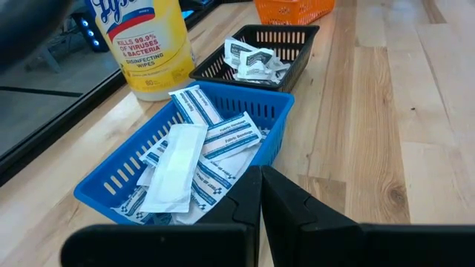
* **the black tray at (287, 39) distance from lens:** 351 mm
* **width of the white paper packet at (233, 136):** 53 mm
* **farther target (the plain white packet at (167, 197), the white paper packet at (233, 136)):** the white paper packet
